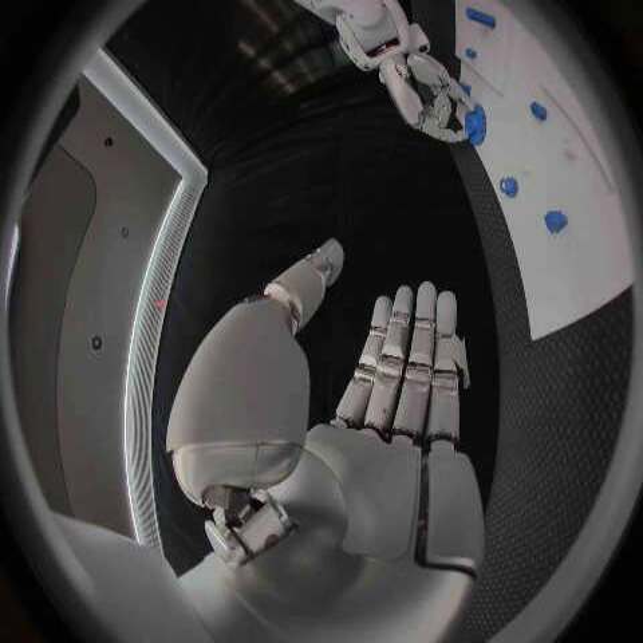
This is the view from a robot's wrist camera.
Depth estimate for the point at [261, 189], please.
Roughly 100.2 centimeters.
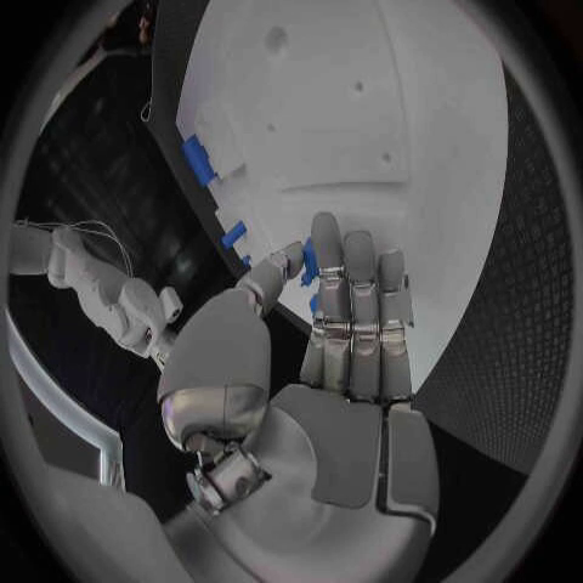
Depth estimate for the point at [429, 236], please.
Roughly 7.7 centimeters.
